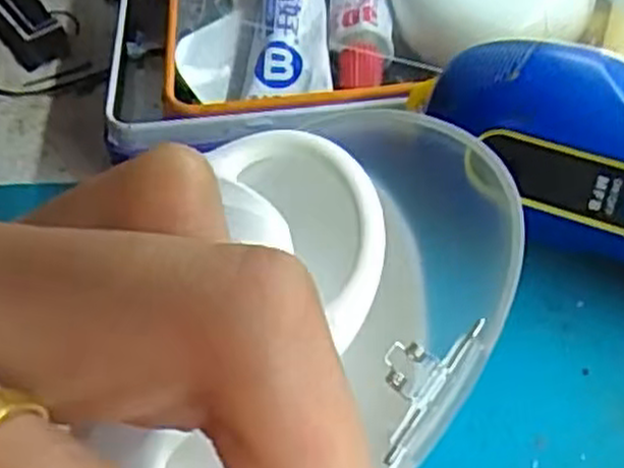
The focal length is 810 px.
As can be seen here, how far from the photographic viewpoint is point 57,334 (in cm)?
9.0

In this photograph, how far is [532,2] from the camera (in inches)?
7.50

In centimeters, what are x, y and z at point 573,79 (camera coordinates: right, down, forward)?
(4.4, -2.6, 13.5)

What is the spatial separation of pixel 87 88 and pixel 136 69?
0.014 metres

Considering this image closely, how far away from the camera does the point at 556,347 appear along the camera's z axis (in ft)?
0.484

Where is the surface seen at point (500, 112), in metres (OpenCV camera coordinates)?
(0.033, -0.021, 0.140)

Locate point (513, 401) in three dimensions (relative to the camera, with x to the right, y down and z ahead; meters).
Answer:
(0.036, 0.030, 0.143)

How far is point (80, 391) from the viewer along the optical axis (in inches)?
3.53

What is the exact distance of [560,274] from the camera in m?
0.152

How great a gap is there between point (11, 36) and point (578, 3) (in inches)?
5.96

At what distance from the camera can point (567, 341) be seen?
148 millimetres

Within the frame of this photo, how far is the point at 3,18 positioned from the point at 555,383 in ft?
0.597

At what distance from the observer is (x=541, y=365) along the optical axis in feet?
0.480

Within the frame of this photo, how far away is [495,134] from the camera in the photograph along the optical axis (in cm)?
14.0

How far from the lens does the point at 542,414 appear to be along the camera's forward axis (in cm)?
14.2
